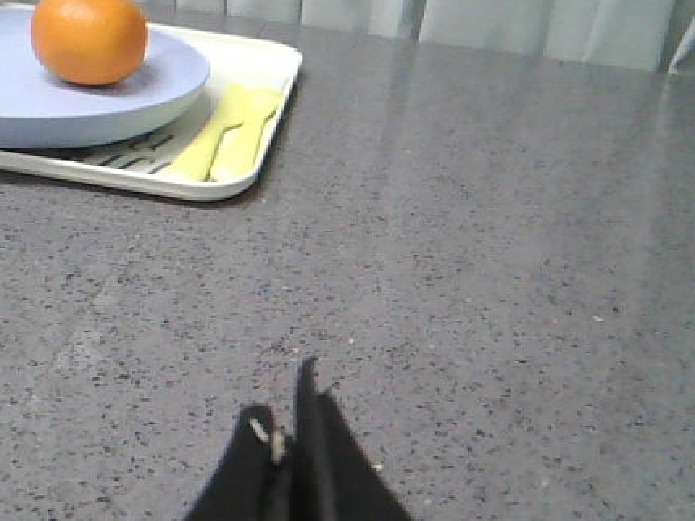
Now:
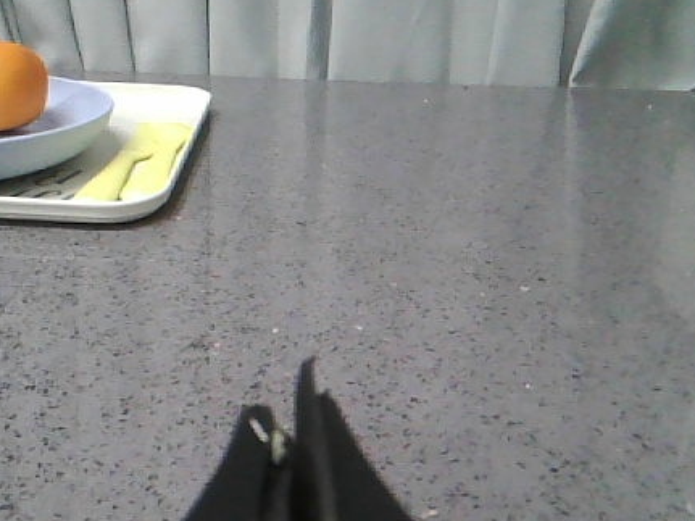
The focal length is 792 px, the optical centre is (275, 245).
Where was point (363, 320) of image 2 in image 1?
[436, 337]
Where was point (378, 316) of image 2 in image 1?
[449, 335]
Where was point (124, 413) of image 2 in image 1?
[209, 414]
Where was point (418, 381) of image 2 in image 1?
[485, 412]
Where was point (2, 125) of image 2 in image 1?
[101, 79]
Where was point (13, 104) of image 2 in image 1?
[114, 61]
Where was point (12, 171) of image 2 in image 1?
[108, 139]
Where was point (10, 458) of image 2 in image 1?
[106, 450]
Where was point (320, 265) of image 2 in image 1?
[397, 269]
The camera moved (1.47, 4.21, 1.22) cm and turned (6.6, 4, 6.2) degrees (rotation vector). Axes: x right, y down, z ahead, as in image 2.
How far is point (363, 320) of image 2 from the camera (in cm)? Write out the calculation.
Same point in image 1: (436, 337)
Lens distortion: small
Corrected for the turn = (436, 337) rotated by (-6.6, -4, -6.2) degrees = (396, 414)
Parallax in y = 414 - 320 = 94 px
Pixels from centre = 414 - 245 = 169 px
Depth = (focal length · move down - pixels from centre · move ahead) / parallax = (792 · 4.21 - 169 · 1.22) / 94 = (3334.32 - 206.18) / 94 = 3128.14 / 94 = 33.3 cm
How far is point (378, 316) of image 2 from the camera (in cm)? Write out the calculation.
Same point in image 1: (449, 335)
Lens distortion: small
Corrected for the turn = (449, 335) rotated by (-6.6, -4, -6.2) degrees = (408, 410)
Parallax in y = 410 - 316 = 94 px
Pixels from centre = 410 - 245 = 165 px
Depth = (focal length · move down - pixels from centre · move ahead) / parallax = (792 · 4.21 - 165 · 1.22) / 94 = (3334.32 - 201.3) / 94 = 3133.02 / 94 = 33.3 cm
